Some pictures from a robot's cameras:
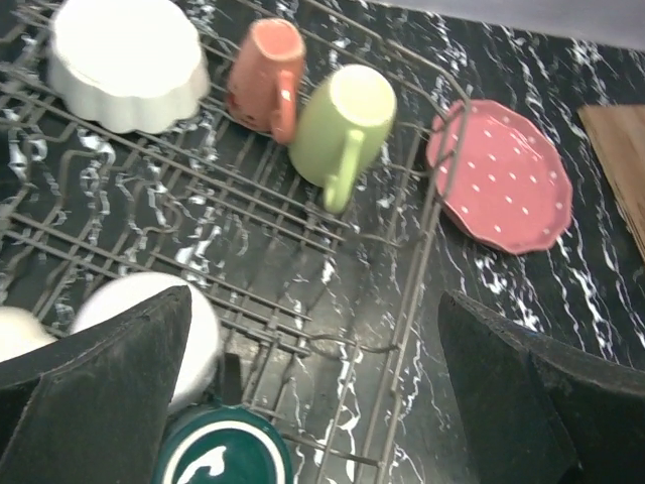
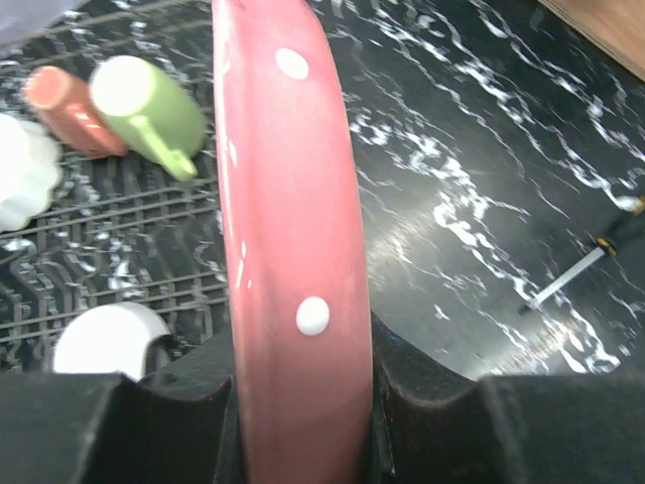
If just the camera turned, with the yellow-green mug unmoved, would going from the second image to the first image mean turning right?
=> no
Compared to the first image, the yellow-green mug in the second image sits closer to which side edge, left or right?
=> left
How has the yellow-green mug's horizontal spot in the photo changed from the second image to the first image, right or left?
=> right
